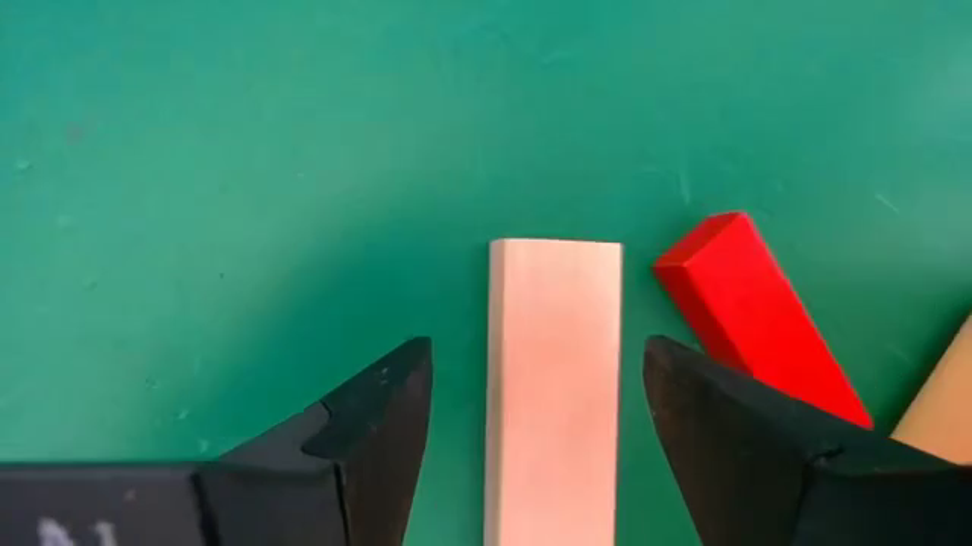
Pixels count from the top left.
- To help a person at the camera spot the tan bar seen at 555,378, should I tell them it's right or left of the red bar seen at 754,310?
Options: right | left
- left
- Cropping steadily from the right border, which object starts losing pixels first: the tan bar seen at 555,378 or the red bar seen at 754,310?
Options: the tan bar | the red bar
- the red bar
